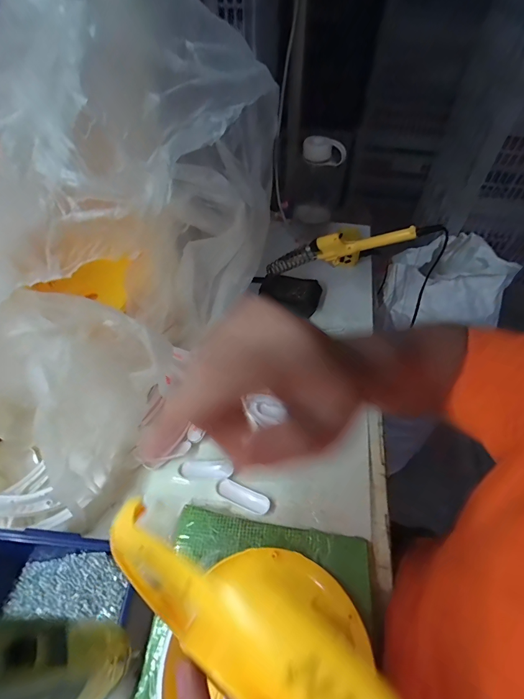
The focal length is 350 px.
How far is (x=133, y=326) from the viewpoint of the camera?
0.360 m

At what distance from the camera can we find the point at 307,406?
16.1cm

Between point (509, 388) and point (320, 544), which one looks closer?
point (509, 388)

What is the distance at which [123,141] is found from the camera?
25.1 centimetres

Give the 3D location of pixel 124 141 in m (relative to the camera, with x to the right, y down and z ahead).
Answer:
(-0.097, -0.147, 0.252)

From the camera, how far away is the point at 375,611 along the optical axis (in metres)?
0.344

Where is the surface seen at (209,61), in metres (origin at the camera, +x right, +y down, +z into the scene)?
(-0.040, -0.219, 0.272)

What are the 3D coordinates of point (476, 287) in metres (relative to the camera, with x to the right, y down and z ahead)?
(0.445, -0.129, 0.717)

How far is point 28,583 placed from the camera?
0.369 metres

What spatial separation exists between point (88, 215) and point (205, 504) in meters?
0.339

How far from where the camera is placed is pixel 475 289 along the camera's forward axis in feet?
2.359

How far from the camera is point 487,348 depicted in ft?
0.983

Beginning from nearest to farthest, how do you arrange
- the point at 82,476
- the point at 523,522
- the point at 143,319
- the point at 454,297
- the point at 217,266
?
the point at 523,522 < the point at 82,476 < the point at 217,266 < the point at 143,319 < the point at 454,297

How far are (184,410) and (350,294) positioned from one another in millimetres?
386

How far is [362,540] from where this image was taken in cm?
39.2

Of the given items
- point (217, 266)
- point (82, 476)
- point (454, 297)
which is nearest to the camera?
point (82, 476)

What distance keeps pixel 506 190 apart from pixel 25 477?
5.816 ft

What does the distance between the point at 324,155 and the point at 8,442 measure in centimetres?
68.2

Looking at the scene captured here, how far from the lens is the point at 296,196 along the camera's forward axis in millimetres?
845

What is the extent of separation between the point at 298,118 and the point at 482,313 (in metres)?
0.554

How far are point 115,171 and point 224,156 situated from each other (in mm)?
155

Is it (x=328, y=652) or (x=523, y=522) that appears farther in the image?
(x=523, y=522)

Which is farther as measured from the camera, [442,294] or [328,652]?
[442,294]
